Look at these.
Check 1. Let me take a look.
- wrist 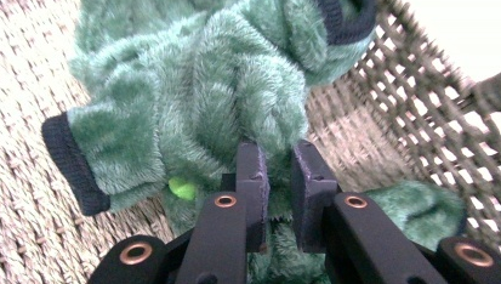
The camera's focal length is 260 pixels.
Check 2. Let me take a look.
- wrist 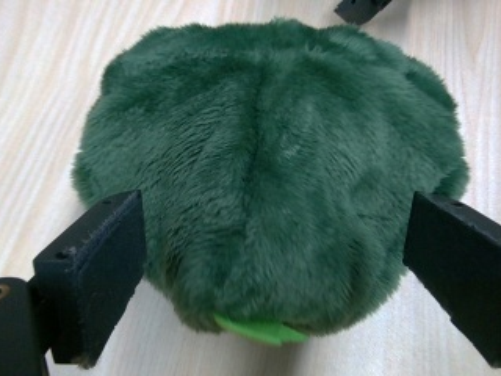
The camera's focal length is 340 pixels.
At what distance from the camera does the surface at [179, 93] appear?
4.7in.
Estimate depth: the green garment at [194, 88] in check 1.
4.3in.
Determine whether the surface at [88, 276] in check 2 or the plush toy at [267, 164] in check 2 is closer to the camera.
The surface at [88, 276] in check 2.
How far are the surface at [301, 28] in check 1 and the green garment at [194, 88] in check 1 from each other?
1.9in.
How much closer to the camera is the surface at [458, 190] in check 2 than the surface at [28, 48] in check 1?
2.5in.
